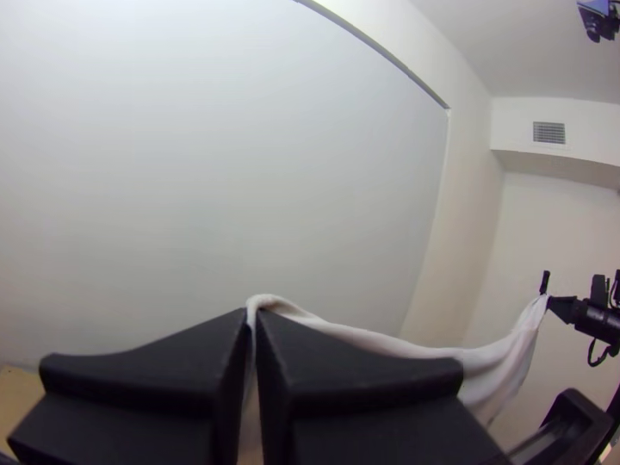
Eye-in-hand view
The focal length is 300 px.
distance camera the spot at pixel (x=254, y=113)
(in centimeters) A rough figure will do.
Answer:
Looks like 73 centimeters.
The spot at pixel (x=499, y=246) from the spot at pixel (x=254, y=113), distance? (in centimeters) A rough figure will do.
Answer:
Straight line: 184 centimeters.
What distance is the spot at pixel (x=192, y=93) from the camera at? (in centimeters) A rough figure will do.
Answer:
Depth: 63 centimeters.
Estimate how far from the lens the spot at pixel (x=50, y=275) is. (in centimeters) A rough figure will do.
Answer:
49 centimeters or so.
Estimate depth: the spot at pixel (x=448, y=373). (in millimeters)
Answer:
44 millimeters, roughly.
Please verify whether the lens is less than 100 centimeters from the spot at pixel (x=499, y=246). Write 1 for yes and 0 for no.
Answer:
0
